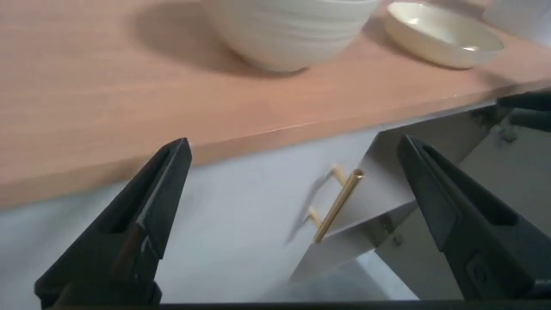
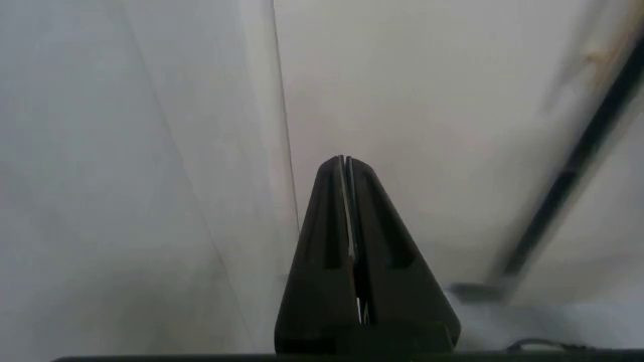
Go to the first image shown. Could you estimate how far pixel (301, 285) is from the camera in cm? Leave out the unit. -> 92
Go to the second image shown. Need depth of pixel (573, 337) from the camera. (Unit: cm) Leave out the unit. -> 73
